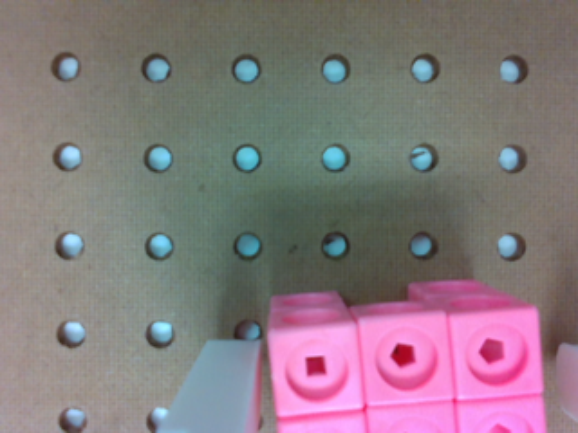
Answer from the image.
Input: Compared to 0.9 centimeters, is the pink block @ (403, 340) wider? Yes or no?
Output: yes
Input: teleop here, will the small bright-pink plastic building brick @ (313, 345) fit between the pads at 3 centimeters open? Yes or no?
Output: yes
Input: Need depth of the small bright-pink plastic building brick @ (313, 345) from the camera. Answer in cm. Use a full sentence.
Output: Along the camera's viewing axis, the small bright-pink plastic building brick @ (313, 345) is 12.1 centimeters out.
